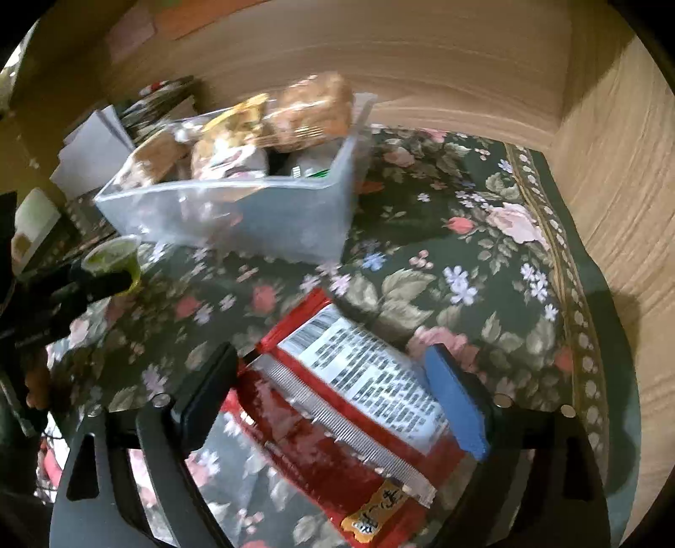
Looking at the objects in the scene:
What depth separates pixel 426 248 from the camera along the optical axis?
17.2 centimetres

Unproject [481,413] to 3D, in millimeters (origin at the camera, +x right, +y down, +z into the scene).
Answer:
(46, 41, 61)

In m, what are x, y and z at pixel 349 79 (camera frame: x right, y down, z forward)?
(0.023, -0.241, 0.246)

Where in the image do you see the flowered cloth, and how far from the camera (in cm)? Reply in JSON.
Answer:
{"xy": [484, 252], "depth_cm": 16.0}

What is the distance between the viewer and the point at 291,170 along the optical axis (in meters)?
0.15

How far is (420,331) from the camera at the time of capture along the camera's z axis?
0.14m

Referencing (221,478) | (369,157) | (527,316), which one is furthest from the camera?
(369,157)

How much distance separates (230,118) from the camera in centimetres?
14.2

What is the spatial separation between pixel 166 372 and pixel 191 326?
3.7cm

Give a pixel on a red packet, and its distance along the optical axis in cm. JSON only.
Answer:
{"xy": [349, 404], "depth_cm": 9.6}

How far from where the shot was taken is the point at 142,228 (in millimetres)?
204

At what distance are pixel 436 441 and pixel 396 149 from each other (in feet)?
0.87

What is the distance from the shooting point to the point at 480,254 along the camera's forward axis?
160 mm

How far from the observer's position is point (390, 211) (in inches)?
7.73

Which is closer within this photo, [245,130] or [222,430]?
[222,430]

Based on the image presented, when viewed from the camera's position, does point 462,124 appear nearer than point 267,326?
No

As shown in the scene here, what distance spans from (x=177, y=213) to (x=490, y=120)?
34.2cm

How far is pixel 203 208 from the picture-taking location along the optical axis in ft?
0.51

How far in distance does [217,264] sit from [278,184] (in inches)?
3.92
